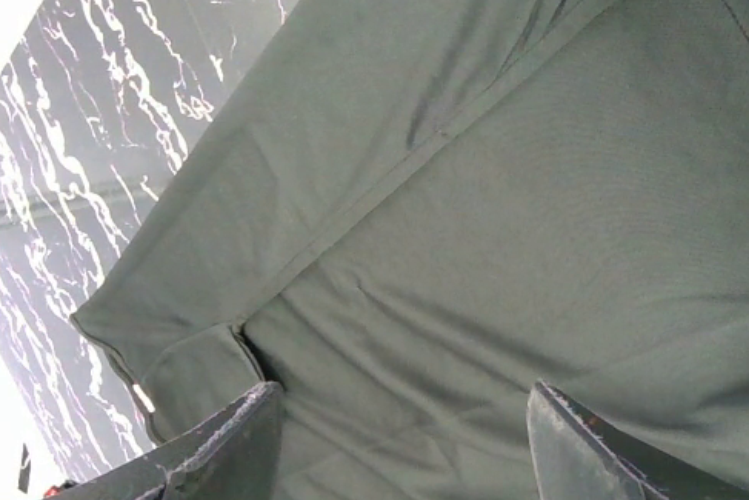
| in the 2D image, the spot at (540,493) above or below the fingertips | below |
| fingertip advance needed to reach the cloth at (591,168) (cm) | 14.3 |
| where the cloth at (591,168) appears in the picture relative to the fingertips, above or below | above |
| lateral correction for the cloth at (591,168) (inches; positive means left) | -3.3 |
